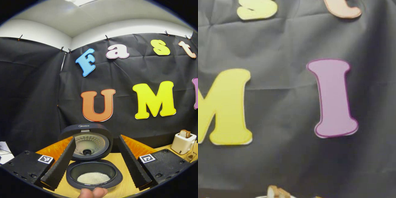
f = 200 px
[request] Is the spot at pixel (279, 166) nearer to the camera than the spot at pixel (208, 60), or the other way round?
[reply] the spot at pixel (279, 166)
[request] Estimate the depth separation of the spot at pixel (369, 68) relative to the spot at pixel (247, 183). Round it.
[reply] about 6 inches
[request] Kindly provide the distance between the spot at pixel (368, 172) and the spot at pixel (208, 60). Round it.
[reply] about 30 inches
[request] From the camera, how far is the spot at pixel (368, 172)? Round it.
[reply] about 24 inches
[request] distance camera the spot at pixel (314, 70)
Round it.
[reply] about 28 inches
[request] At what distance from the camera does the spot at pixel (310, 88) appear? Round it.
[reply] about 27 inches
